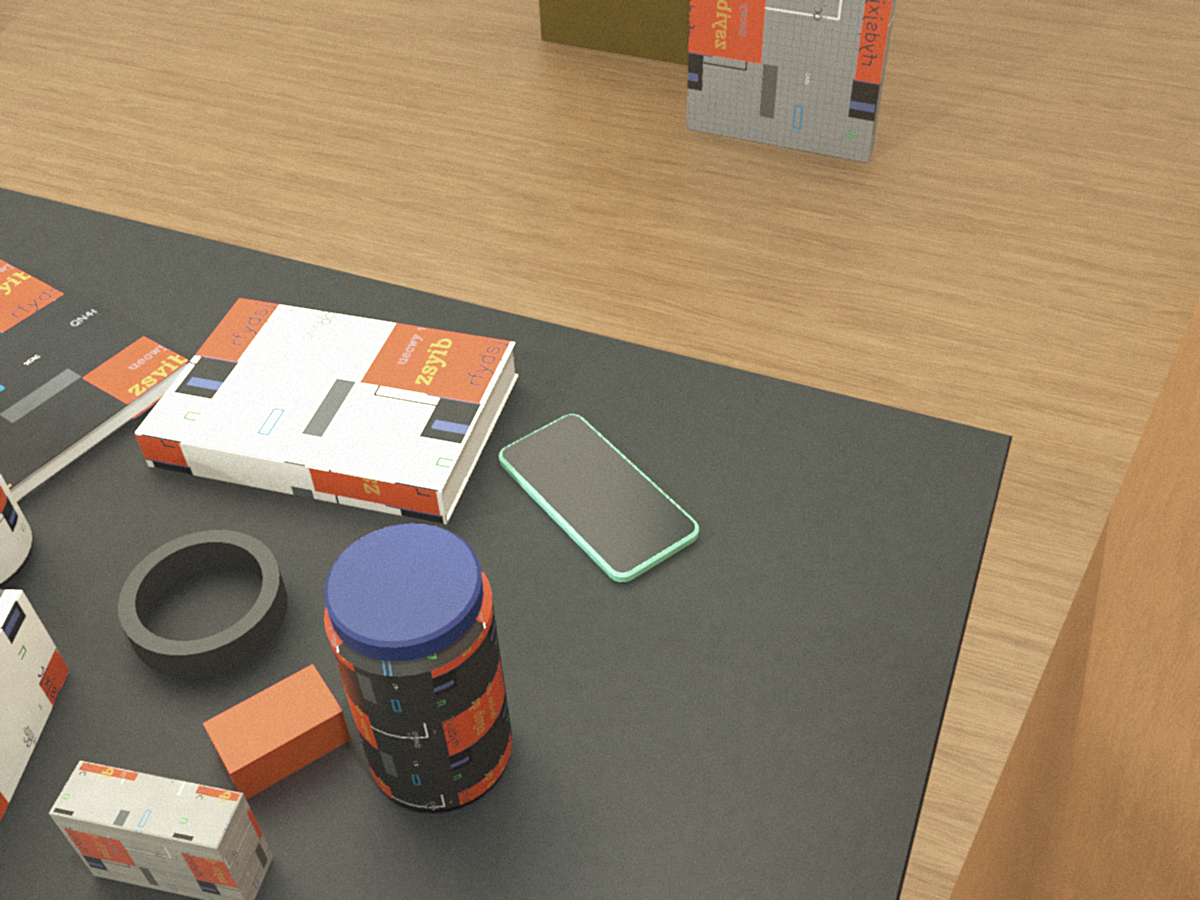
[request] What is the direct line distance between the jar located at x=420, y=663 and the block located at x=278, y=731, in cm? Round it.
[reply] Straight line: 14 cm.
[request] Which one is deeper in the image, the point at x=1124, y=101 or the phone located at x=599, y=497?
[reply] The point at x=1124, y=101 is the farther one.
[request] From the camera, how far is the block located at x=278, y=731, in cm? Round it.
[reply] The depth is 64 cm.
